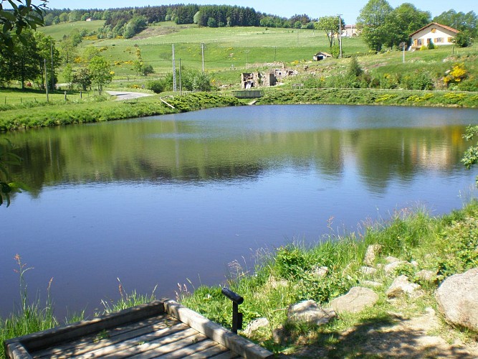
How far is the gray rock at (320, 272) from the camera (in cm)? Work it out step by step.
Edges: (312, 272), (328, 271)
True size ~ 25.6 cm
Size in pixels = sqrt((328 - 312)**2 + (272 - 271)**2) = 16 px
Focal length ~ 540 px
Depth = focal length * true size / size in pixels = 540 * 25.6 / 16 = 864.0 cm
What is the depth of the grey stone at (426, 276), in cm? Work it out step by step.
Edges: (415, 274), (436, 277)
True size ~ 27.6 cm
Size in pixels = sqrt((436 - 415)**2 + (277 - 274)**2) = 21 px
Depth = focal length * true size / size in pixels = 540 * 27.6 / 21 = 709.7 cm
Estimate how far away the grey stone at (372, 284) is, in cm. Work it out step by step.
Edges: (359, 282), (382, 285)
True size ~ 32.7 cm
Size in pixels = sqrt((382 - 359)**2 + (285 - 282)**2) = 23 px
Depth = focal length * true size / size in pixels = 540 * 32.7 / 23 = 767.7 cm
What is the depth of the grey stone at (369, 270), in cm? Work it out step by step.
Edges: (359, 269), (376, 271)
True size ~ 26.1 cm
Size in pixels = sqrt((376 - 359)**2 + (271 - 269)**2) = 17 px
Depth = focal length * true size / size in pixels = 540 * 26.1 / 17 = 829.1 cm
